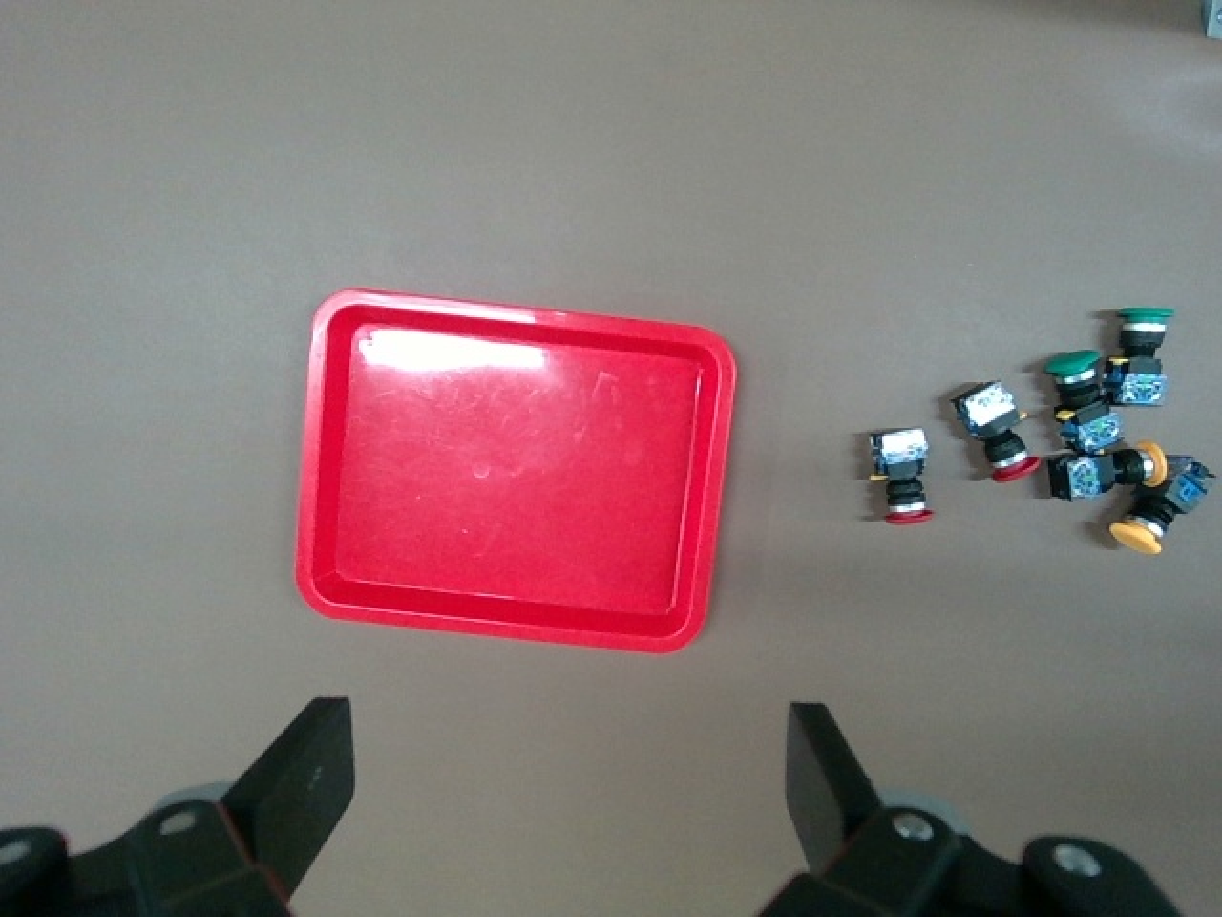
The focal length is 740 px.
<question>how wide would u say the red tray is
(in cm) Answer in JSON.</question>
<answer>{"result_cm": 33.5}</answer>
